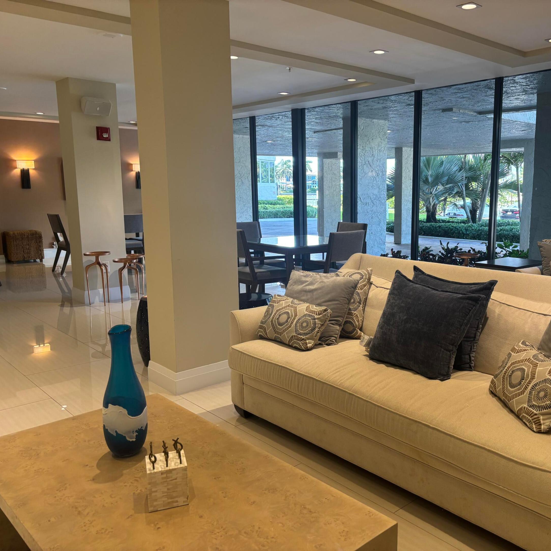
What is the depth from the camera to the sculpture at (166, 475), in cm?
165.0
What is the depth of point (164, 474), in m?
1.594
